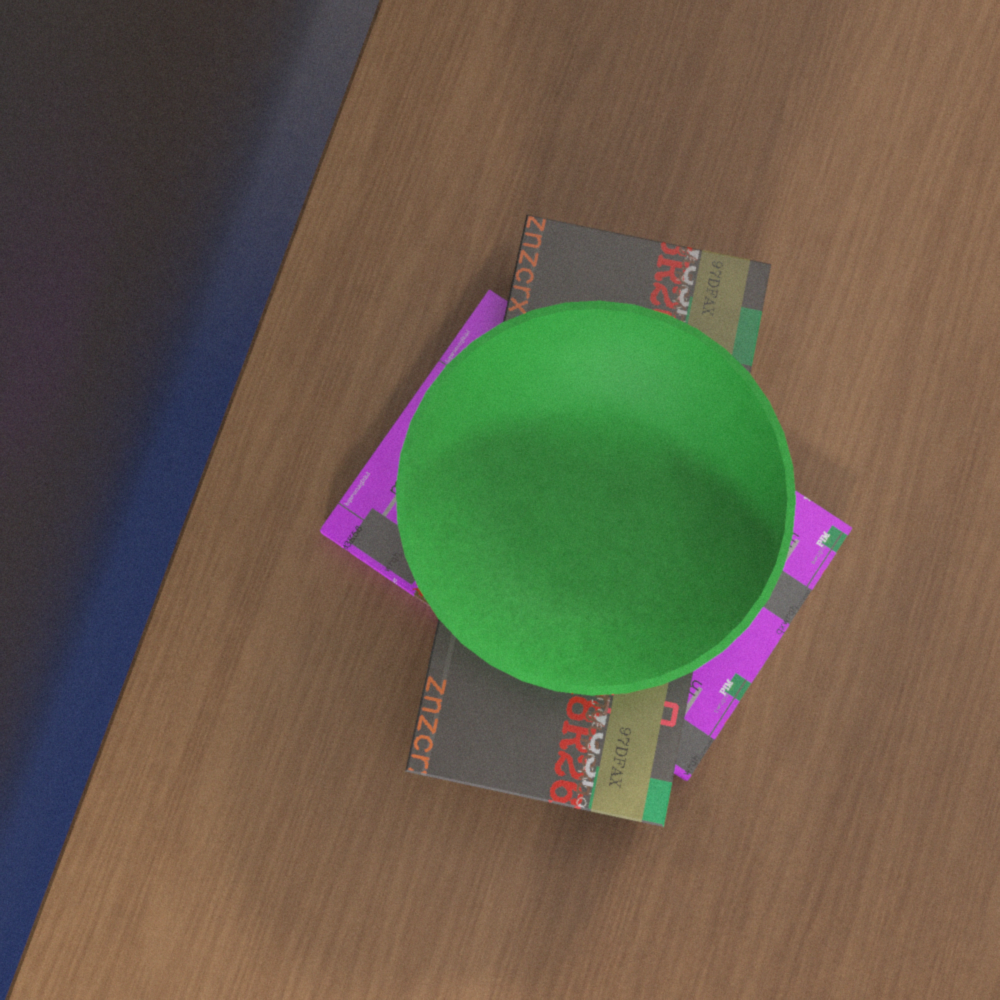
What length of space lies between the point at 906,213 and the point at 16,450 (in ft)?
1.249

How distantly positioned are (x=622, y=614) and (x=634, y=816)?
0.072 meters

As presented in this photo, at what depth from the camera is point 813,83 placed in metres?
0.701

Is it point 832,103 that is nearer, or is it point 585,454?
point 585,454

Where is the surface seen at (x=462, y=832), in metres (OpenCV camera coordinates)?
(-0.015, 0.130, 0.650)

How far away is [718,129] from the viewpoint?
69.8 cm

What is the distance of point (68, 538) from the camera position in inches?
23.38

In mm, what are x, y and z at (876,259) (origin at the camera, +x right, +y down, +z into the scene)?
(156, -100, 689)

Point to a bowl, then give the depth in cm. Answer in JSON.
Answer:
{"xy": [595, 497], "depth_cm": 60.8}

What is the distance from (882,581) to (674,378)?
0.447 feet

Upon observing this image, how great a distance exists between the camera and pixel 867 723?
2.156 feet

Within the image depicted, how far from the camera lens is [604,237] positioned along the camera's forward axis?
2.061 ft

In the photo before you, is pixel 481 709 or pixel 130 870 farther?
pixel 130 870

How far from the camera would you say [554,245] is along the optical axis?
24.71 inches

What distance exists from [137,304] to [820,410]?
10.91 inches

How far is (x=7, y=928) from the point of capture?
68.8 cm

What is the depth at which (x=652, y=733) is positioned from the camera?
59.8cm

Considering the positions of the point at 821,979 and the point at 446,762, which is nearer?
the point at 446,762
